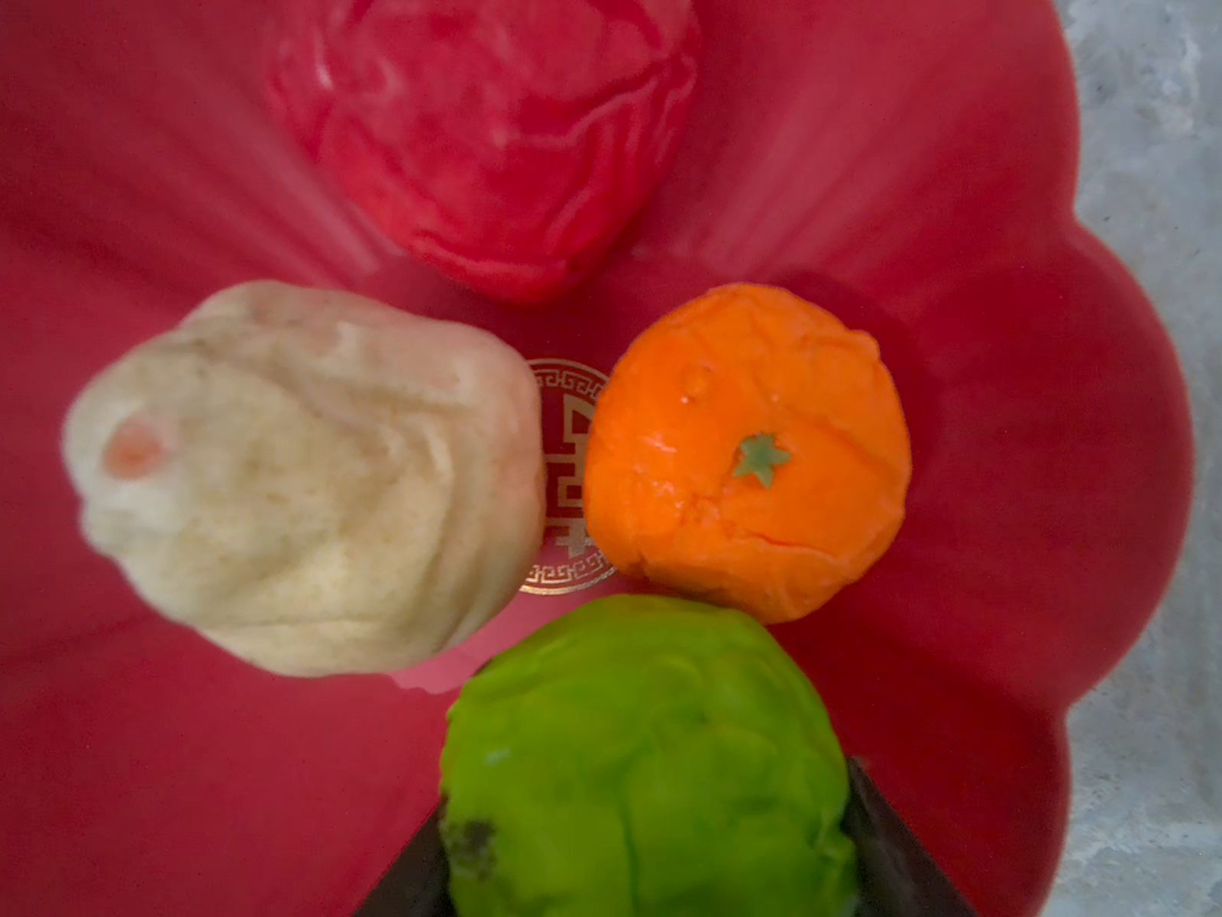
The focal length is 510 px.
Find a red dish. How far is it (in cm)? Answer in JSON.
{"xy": [169, 781], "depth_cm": 11.1}
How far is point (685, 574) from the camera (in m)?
0.09
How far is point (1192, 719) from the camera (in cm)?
15.4
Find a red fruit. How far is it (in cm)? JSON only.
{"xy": [489, 119], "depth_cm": 7.6}
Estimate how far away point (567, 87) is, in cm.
7.8
